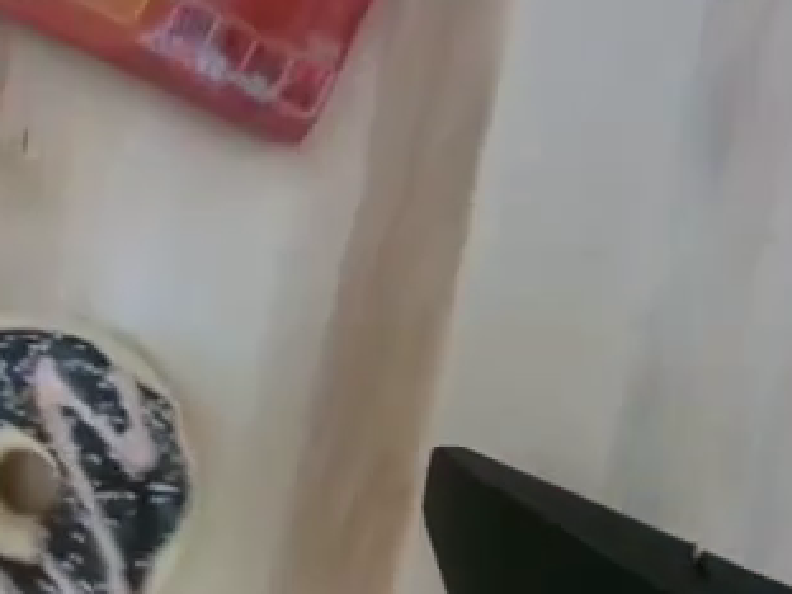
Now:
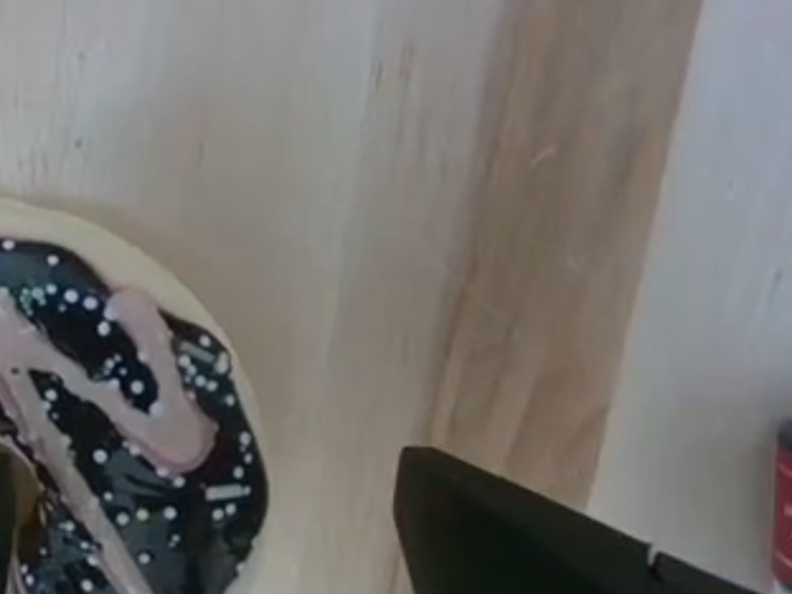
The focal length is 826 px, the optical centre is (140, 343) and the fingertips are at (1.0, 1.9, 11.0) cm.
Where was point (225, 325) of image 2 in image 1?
[176, 399]
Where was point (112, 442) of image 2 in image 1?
[102, 451]
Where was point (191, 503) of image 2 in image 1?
[144, 492]
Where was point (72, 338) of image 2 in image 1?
[85, 390]
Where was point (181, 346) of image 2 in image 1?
[147, 402]
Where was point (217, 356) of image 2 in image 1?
[165, 410]
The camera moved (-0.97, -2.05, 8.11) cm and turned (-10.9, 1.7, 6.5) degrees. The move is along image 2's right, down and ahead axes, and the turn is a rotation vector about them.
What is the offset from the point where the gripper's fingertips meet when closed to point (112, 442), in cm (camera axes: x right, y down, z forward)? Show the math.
In image 1: (102, 451)
Lens distortion: small
With the camera's turn undone = (102, 451) rotated by (10.9, -1.7, -6.5) degrees = (81, 299)
Disparity in y = 299 - 442 = -143 px
Pixels from centre = 299 - 343 = -44 px
Depth = (focal length * move down - pixels from centre * move ahead) / disparity = (826 * (-2.05) - (-44) * 8.11) / (-143) = (-1693.3 - (-356.84)) / (-143) = -1336.46 / (-143) = 9.3 cm
Right of the camera = (x - centre x) * depth / focal length = (112 - 140) * 9.3 / 826 = -0.3 cm
Down from the camera = (y - centre y) * depth / focal length = (442 - 343) * 9.3 / 826 = 1.1 cm
Offset = (right, down, depth) - fingertips = (-0.3, 1.1, 9.3) - (1.0, 1.9, 11.0) = (-1.3, -0.8, -1.7) cm
If I closed now, would that point be between the fingertips? maybe
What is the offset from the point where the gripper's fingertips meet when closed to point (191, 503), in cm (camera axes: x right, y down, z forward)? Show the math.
In image 1: (144, 492)
Lens distortion: small
With the camera's turn undone = (144, 492) rotated by (10.9, -1.7, -6.5) degrees = (127, 334)
Disparity in y = 334 - 503 = -169 px
Pixels from centre = 334 - 343 = -9 px
Depth = (focal length * move down - pixels from centre * move ahead) / disparity = (826 * (-2.05) - (-9) * 8.11) / (-169) = (-1693.3 - (-72.99)) / (-169) = -1620.31 / (-169) = 9.6 cm
Right of the camera = (x - centre x) * depth / focal length = (191 - 140) * 9.6 / 826 = 0.6 cm
Down from the camera = (y - centre y) * depth / focal length = (503 - 343) * 9.6 / 826 = 1.9 cm
Offset = (right, down, depth) - fingertips = (0.6, 1.9, 9.6) - (1.0, 1.9, 11.0) = (-0.4, 0.0, -1.4) cm
If I closed now, would that point be between the fingertips? yes
